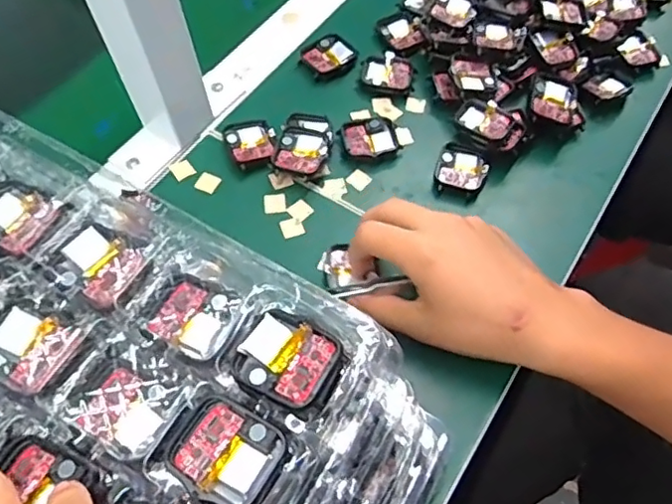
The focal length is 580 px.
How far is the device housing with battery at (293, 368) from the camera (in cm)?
25.5
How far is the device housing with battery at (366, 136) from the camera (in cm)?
46.7
